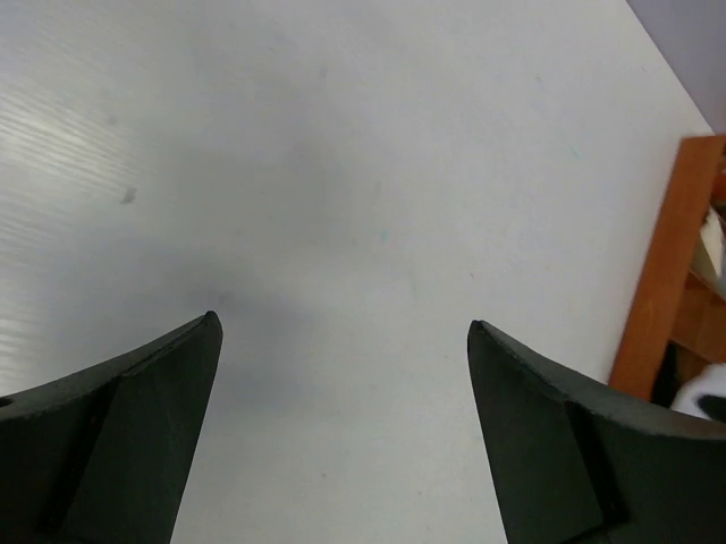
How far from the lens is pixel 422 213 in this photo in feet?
1.168

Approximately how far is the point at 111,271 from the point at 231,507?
0.179 metres

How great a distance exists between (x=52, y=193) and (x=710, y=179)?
65.8 cm

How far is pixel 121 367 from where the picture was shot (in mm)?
96

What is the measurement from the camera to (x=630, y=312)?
1.824 ft

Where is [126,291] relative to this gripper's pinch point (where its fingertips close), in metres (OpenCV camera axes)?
(-0.127, -0.008, 0.101)

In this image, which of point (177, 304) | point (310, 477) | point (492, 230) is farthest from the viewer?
point (492, 230)

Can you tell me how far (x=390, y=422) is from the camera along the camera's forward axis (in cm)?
37.0

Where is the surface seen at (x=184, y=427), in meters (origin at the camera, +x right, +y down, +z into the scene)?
(-0.048, 0.041, 0.119)

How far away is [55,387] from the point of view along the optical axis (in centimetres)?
8.6

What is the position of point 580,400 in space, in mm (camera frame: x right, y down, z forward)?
(40, 23, 81)

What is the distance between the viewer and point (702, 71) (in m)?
0.515

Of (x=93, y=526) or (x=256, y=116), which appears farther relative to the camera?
(x=256, y=116)

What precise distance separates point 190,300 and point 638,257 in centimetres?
53.0

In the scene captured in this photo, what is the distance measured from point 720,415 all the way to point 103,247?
528mm

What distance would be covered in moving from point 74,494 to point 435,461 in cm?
37.5

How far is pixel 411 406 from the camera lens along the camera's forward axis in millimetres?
379

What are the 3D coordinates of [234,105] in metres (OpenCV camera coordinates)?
(-0.077, -0.102, 0.267)

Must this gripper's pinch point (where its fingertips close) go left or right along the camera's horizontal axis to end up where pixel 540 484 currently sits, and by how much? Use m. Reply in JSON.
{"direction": "right", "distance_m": 0.042}

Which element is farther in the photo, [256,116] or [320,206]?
[320,206]

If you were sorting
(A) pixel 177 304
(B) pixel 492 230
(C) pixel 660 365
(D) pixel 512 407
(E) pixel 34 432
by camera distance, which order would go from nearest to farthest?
(E) pixel 34 432, (D) pixel 512 407, (A) pixel 177 304, (B) pixel 492 230, (C) pixel 660 365

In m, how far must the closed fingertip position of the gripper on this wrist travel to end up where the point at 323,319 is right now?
0.174

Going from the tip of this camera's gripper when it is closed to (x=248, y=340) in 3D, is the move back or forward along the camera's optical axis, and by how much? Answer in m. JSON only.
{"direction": "forward", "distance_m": 0.144}

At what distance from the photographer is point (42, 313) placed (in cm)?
23.0

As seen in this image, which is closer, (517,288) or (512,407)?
(512,407)

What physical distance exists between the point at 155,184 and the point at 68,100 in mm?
57

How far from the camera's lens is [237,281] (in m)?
0.284
